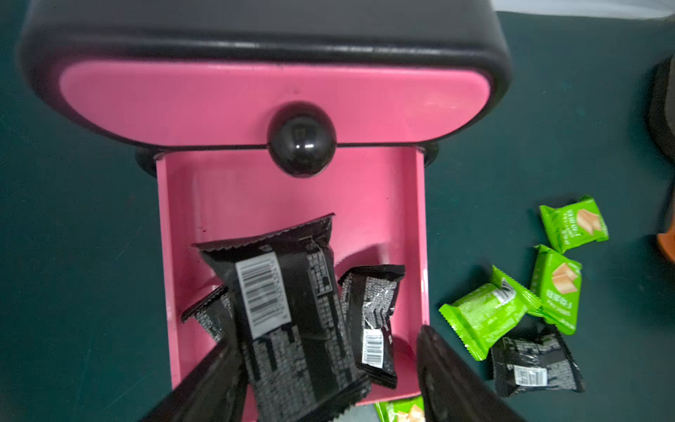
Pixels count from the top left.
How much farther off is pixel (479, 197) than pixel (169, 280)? 136 mm
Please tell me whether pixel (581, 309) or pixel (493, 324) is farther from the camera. pixel (581, 309)
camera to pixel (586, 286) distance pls 267 mm
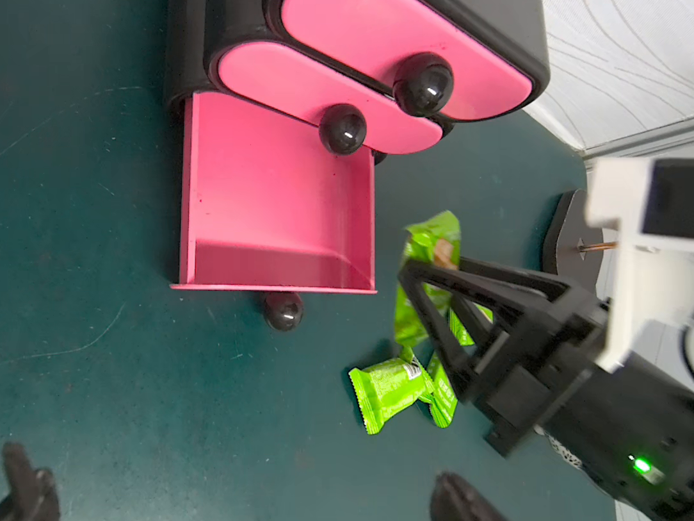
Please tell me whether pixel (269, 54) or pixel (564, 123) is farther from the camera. pixel (564, 123)
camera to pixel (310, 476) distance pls 345 mm
